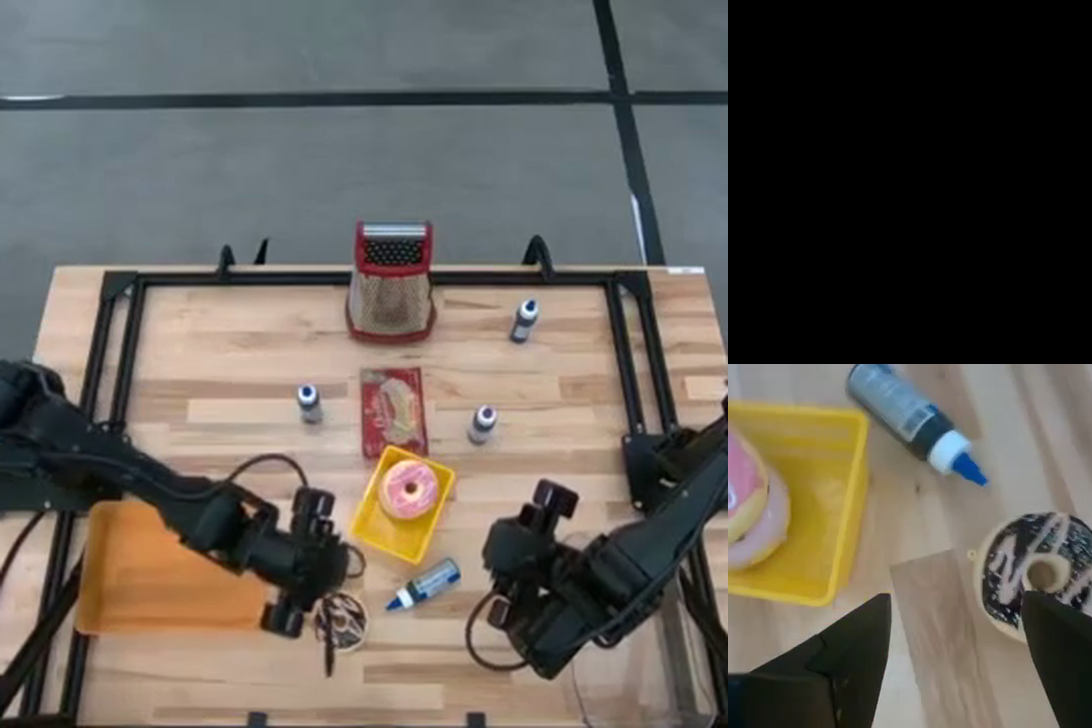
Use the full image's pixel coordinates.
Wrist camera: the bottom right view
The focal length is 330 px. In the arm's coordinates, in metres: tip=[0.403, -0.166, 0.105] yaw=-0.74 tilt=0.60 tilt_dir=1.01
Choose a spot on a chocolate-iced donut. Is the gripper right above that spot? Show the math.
Chocolate-iced donut: pixel (1046, 572)
Spot straight below the gripper: (968, 618)
Error right in the picture: about 0.048 m
Error up in the picture: about 0.025 m
Picture right, in the arm's axes = (cos(yaw), sin(yaw)) = (cos(-0.74), sin(-0.74)) = (0.738, -0.674)
Picture up, in the arm's axes = (-sin(yaw), cos(yaw)) = (0.674, 0.738)
Move = error right * picture right + error up * picture up = 0.048 * (0.738, -0.674) + 0.025 * (0.674, 0.738) = (0.052, -0.014) m
Goal = tip + move = (0.403, -0.166) + (0.052, -0.014) = (0.455, -0.180) m
Distance to move = sqrt(0.052^2 + (-0.014)^2) = 0.054 m
Lined up (within 0.02 m)? 0.054 >= 0.02, so no
